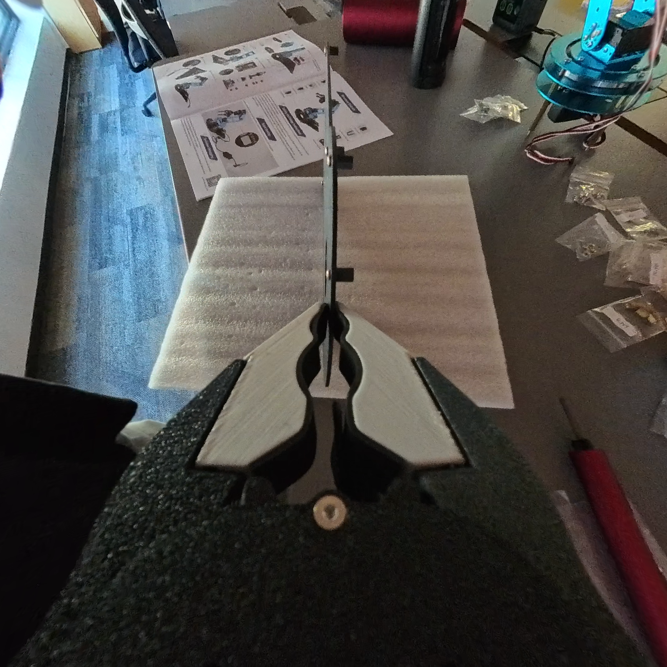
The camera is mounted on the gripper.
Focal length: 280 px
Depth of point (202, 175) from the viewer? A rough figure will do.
15 in
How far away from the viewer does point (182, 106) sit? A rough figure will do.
18 in
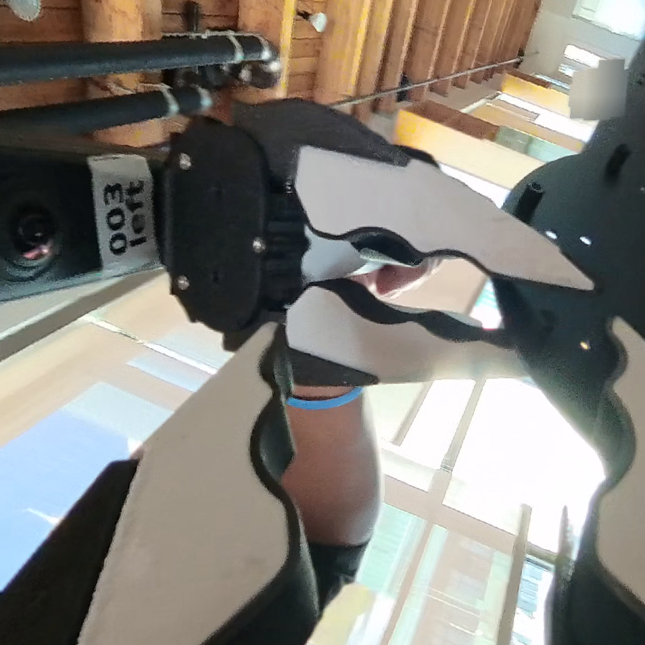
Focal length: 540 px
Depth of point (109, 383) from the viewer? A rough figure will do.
90 in
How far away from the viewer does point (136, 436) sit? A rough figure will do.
83 in
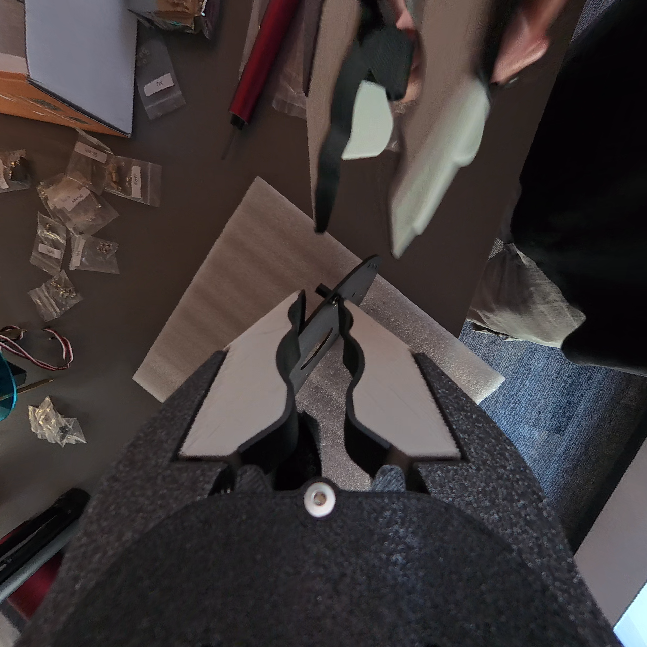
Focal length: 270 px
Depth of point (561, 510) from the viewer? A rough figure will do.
55 in
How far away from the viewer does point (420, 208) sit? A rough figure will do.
5 in
